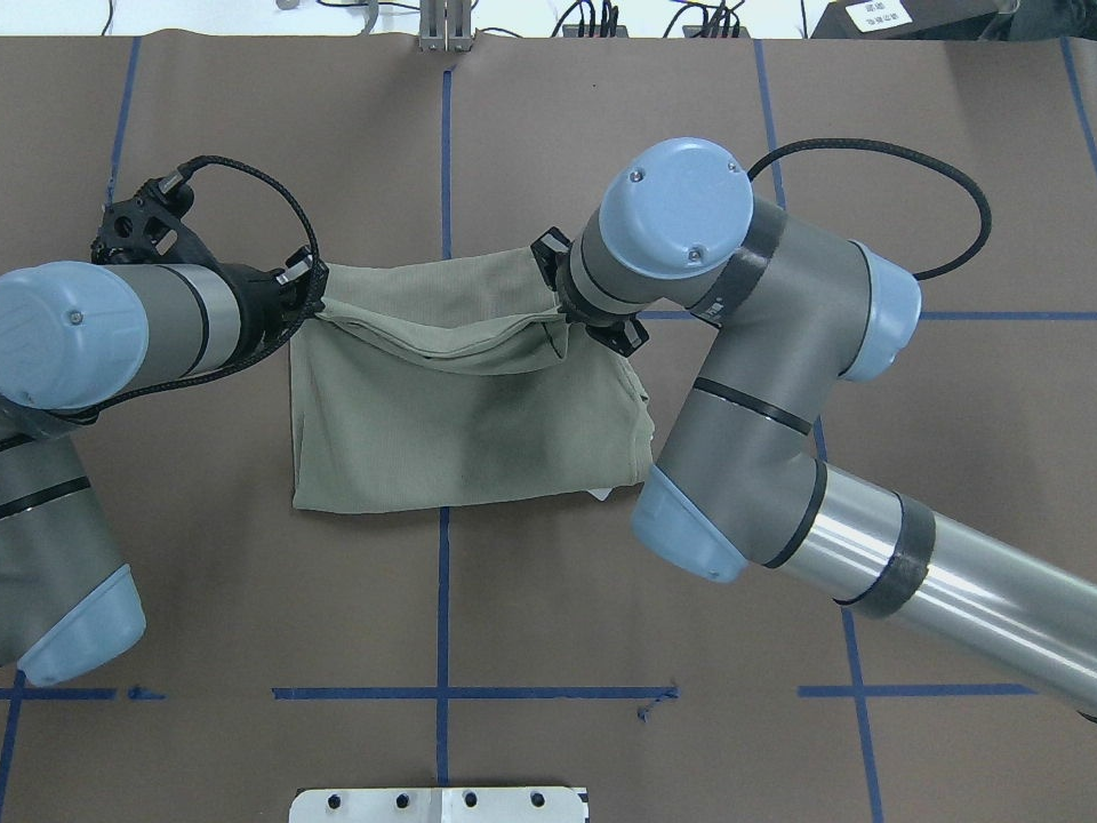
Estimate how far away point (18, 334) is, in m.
0.405
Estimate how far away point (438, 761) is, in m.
0.735
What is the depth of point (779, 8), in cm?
120.6
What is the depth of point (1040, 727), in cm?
75.5
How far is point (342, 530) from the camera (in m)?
0.814
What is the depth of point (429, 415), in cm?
81.9
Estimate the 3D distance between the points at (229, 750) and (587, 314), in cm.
51.2
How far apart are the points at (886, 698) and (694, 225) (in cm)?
56.9
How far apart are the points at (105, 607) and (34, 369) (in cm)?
15.7
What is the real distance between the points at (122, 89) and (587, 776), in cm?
95.8
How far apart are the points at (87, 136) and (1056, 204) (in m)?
1.179
